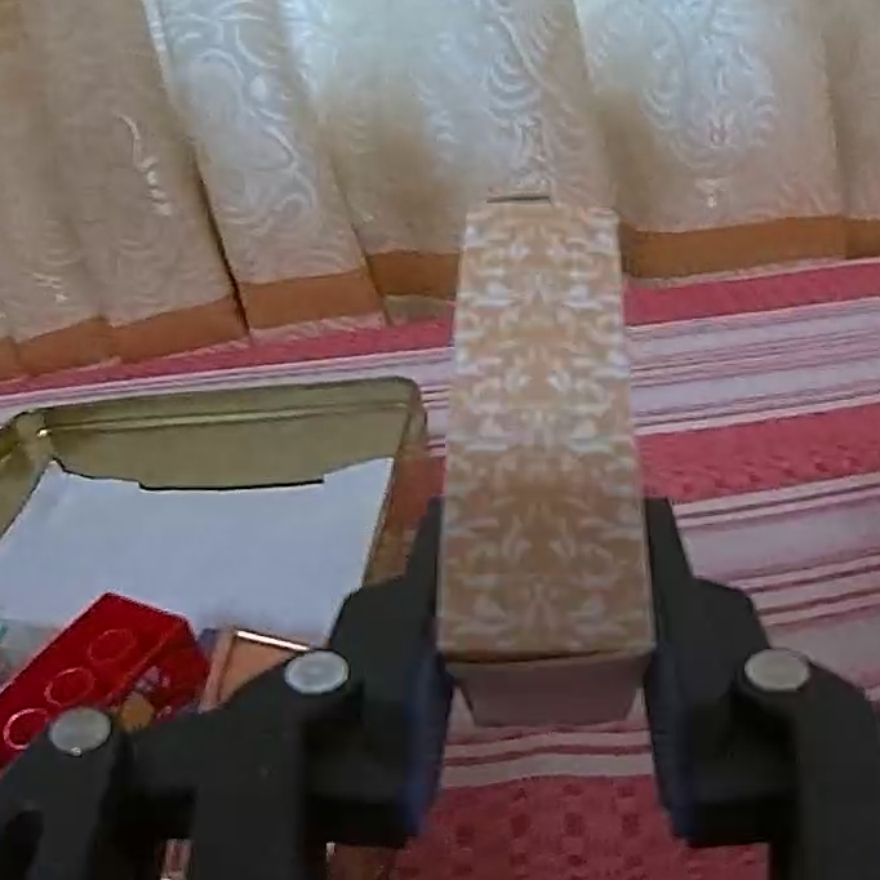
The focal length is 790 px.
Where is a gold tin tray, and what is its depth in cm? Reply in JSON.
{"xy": [263, 452], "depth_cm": 31.0}
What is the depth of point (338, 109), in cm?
46.0
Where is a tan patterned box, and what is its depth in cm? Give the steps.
Pixel: (543, 538)
Opposite edges: (447, 462), (638, 462)
Span in pixels = 638 - 447 = 191 px
Real span ~ 2.4 cm
Depth = focal length * real span / span in pixels = 790 * 2.4 / 191 = 9.9 cm
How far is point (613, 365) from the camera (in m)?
0.110
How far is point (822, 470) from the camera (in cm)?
29.6
